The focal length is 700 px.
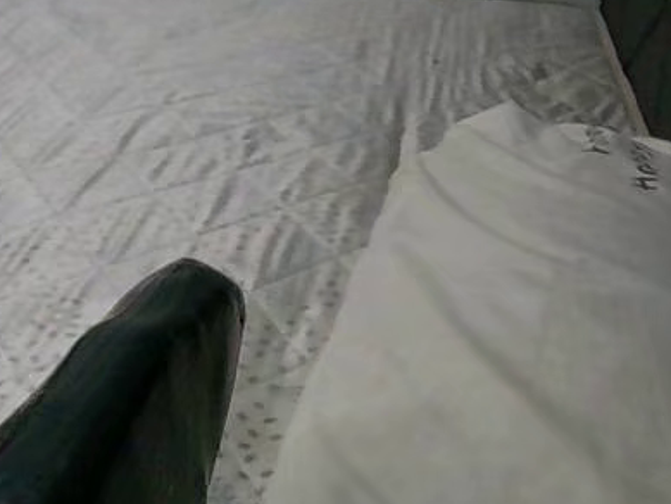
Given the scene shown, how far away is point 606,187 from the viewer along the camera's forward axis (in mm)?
492

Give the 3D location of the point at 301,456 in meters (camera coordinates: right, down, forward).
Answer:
(-0.018, 0.110, 0.379)

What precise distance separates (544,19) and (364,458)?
1.011 meters

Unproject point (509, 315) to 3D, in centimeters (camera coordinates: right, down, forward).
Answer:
(9.9, 3.5, 38.7)

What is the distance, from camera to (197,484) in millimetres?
88

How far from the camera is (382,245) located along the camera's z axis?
0.504m

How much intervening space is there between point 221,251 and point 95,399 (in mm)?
626

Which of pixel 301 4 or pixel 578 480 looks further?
pixel 301 4

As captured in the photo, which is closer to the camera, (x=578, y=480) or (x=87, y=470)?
(x=87, y=470)

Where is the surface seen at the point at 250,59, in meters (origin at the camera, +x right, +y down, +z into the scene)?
(-0.117, -0.275, 1.031)

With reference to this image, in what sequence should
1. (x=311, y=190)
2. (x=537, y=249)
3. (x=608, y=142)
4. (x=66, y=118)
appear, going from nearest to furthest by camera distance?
1. (x=537, y=249)
2. (x=608, y=142)
3. (x=311, y=190)
4. (x=66, y=118)

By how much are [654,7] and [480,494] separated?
0.815 meters

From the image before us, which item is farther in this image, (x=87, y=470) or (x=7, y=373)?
(x=7, y=373)

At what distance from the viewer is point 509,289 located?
0.405 m

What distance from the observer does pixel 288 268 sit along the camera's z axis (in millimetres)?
669

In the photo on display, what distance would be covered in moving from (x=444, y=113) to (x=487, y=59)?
0.187 meters

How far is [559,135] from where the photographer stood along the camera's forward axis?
583 millimetres

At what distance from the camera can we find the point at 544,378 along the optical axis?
346 millimetres

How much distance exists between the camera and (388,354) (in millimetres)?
396

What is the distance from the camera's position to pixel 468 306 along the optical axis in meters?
0.401

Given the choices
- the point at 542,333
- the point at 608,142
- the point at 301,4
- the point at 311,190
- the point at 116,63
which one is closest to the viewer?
the point at 542,333

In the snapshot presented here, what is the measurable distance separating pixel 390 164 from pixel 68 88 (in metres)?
0.444

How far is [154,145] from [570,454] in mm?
653
